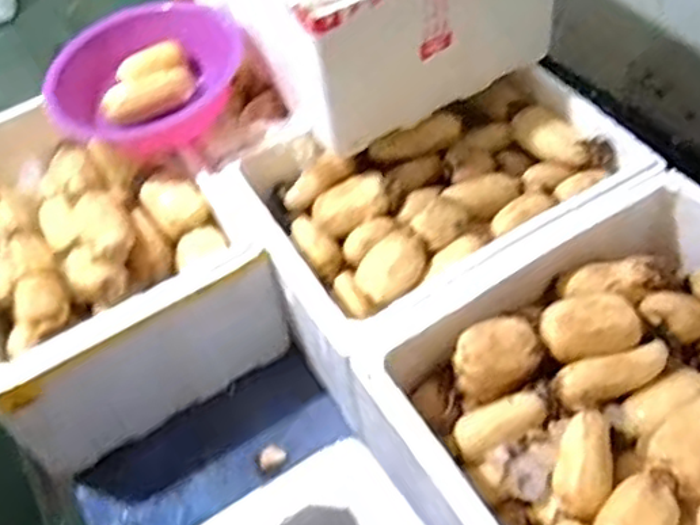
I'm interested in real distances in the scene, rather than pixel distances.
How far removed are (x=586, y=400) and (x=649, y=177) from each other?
38.6cm

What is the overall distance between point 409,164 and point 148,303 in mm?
498

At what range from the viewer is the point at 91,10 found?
2558 mm

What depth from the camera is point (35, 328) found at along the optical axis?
1.200 metres

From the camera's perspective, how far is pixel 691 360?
1118 millimetres

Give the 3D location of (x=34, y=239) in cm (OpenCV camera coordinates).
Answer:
(-53.6, -4.0, 132.8)

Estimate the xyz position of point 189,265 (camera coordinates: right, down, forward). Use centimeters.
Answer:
(-26.0, 0.4, 127.0)

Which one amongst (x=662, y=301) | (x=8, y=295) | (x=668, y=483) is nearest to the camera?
(x=668, y=483)

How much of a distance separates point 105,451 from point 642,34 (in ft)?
4.329

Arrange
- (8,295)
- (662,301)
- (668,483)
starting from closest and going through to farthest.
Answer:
(668,483)
(662,301)
(8,295)

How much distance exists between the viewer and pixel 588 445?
0.980m

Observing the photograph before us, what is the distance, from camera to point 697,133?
163.8cm

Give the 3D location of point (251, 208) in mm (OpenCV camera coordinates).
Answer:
(-158, -88, 1255)

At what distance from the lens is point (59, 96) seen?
4.127 ft

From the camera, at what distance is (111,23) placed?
1.297m

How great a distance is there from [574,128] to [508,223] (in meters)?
0.223

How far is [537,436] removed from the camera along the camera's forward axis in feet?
3.425

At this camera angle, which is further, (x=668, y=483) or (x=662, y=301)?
(x=662, y=301)

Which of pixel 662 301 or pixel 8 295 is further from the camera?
pixel 8 295

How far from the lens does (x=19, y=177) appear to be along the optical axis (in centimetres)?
150.7

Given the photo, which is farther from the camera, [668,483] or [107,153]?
[107,153]

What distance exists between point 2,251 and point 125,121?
0.299 metres

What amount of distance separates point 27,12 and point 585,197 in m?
2.031
